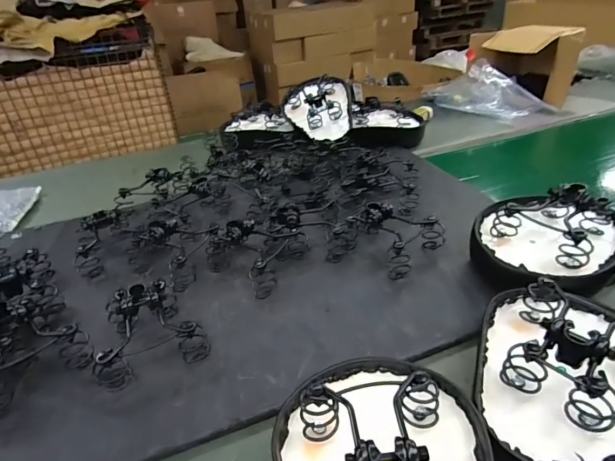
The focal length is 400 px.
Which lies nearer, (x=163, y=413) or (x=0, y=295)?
(x=163, y=413)

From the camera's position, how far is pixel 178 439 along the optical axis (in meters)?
0.491

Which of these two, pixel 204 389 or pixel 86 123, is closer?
pixel 204 389

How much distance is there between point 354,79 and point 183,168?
141.2 centimetres

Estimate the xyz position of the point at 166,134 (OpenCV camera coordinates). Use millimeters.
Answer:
(-785, -535, 2203)

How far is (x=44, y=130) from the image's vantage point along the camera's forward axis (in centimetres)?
192.7

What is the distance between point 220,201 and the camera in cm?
95.0

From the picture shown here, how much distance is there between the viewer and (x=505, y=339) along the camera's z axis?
52.5 cm

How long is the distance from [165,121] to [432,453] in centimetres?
215.3

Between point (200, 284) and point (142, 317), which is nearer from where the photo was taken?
point (142, 317)

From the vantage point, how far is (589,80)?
168.1cm

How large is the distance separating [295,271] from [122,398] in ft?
1.108

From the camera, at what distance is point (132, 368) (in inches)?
22.55

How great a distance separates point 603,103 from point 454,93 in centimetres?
50.0

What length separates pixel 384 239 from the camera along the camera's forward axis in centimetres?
81.9

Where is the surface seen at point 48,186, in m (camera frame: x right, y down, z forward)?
(-0.733, -0.124, 1.122)

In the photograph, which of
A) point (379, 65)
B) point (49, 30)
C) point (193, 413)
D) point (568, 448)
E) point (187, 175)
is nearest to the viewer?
point (568, 448)

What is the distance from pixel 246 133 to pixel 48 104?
129.1 cm

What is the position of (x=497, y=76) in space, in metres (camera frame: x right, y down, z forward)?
(0.683, -0.556, 1.429)

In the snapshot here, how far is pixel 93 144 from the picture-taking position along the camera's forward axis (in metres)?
2.026

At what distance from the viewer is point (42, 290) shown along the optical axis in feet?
2.211

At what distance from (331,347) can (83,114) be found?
1.943m

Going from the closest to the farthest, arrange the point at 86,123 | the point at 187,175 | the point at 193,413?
the point at 193,413, the point at 187,175, the point at 86,123
